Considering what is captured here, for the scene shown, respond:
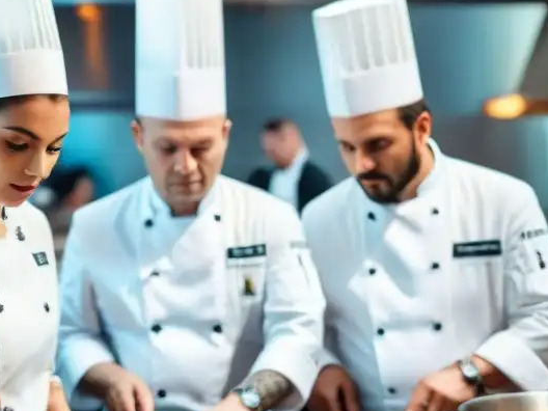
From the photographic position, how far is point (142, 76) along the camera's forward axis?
2979 mm

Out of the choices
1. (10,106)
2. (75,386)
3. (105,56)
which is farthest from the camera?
(105,56)

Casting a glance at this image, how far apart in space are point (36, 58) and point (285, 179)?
248 centimetres

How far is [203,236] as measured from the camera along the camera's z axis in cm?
298

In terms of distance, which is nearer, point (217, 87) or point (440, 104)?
point (217, 87)

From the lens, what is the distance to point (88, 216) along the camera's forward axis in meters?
3.07

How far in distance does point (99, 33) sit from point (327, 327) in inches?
68.6

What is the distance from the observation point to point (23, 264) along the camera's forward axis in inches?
93.5

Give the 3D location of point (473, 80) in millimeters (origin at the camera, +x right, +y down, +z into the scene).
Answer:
(788, -495, 4794)

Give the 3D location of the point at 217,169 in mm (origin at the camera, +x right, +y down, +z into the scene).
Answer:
(-139, -88, 2938)

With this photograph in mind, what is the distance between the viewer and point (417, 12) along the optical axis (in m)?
4.66

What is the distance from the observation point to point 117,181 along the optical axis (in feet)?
15.4

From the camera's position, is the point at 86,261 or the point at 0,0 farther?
the point at 86,261

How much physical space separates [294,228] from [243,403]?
614mm

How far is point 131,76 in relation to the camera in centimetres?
449

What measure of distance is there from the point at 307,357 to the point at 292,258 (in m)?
0.28

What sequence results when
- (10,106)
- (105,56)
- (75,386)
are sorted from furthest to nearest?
(105,56) → (75,386) → (10,106)

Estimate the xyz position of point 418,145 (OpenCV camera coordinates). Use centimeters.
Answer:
(36, -15, 300)

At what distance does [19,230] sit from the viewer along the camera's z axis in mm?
2429

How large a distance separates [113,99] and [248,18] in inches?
23.7

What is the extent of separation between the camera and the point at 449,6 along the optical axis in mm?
4636

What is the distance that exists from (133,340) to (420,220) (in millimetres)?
780
